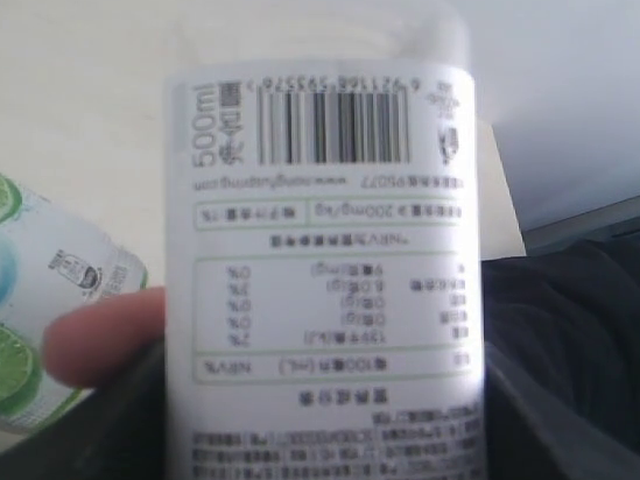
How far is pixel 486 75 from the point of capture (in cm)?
57.4

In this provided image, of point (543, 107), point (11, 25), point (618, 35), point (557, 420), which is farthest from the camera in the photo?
point (543, 107)

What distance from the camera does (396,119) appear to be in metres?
0.099

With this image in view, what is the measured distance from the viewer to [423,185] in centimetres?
9.9

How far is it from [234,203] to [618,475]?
67mm

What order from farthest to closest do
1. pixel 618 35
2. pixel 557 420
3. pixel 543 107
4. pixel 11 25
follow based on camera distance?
1. pixel 543 107
2. pixel 618 35
3. pixel 11 25
4. pixel 557 420

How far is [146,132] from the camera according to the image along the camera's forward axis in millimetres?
300

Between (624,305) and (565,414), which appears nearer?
(565,414)

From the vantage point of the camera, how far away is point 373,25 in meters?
0.103

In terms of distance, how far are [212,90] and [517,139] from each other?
2.269 feet

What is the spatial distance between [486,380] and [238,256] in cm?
4.9

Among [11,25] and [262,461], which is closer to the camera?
[262,461]

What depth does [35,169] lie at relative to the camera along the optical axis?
0.249 meters

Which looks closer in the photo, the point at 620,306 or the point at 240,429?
the point at 240,429

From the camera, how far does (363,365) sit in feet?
0.311

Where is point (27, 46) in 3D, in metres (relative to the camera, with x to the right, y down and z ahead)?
(-0.133, -0.089, 0.263)

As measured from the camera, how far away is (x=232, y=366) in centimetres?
9.5

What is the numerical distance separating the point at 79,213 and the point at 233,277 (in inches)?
7.40

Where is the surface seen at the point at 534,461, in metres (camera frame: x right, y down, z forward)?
(0.031, 0.032, 0.084)

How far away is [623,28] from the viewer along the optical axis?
531mm

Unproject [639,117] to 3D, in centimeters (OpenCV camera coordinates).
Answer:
(40.1, -15.5, 72.2)

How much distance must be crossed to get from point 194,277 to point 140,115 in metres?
0.225

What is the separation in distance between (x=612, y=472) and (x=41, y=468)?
70 mm
